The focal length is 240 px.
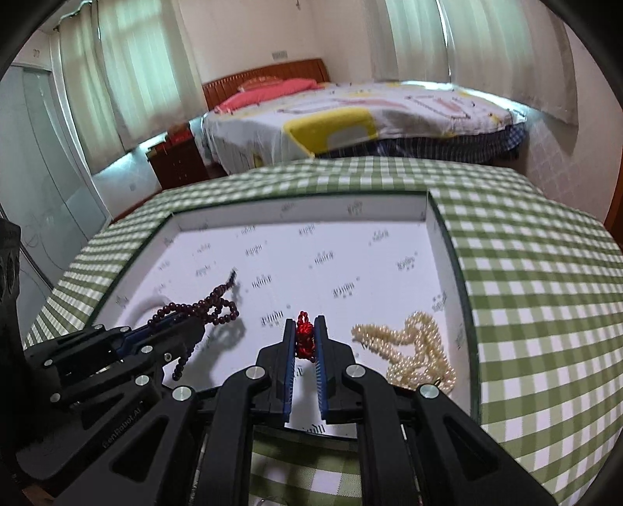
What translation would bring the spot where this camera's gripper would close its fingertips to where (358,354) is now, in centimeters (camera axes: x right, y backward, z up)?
(3.5, -1.6, -2.0)

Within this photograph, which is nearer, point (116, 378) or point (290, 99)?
point (116, 378)

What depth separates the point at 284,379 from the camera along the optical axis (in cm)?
7.7

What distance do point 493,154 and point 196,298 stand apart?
1.28m

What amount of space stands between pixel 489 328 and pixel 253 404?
6.48 inches

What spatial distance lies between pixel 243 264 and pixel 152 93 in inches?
96.95

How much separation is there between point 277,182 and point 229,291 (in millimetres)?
210

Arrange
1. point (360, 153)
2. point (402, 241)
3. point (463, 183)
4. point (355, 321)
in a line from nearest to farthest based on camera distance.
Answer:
point (355, 321) < point (402, 241) < point (463, 183) < point (360, 153)

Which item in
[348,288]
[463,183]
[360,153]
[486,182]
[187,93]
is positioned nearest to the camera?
[348,288]

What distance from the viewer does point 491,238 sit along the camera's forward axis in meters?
0.19

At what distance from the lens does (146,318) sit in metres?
0.21

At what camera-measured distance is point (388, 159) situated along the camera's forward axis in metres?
0.41

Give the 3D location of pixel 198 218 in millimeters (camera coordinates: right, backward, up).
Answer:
(-142, -297, 67)

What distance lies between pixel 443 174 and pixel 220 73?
2.50 metres

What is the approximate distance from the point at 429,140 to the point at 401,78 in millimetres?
1343

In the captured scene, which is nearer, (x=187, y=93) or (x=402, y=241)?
(x=402, y=241)

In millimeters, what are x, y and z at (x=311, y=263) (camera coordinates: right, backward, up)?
(8, -214, 4)

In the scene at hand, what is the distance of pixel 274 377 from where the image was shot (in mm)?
79

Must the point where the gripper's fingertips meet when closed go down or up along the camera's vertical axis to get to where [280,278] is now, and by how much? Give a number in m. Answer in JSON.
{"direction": "up", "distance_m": 0.027}

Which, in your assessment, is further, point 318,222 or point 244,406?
point 318,222

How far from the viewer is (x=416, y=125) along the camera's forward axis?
20.41 inches

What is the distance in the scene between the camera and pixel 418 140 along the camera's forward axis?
54.5 cm

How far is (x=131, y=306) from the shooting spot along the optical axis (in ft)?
0.74

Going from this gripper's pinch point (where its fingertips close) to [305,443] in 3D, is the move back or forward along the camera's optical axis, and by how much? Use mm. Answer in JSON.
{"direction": "back", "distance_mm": 18}

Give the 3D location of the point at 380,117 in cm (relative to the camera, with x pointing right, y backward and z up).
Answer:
(18.5, -46.9, 36.0)

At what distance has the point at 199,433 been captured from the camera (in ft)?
0.20

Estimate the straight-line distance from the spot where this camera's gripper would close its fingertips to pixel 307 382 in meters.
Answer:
0.04
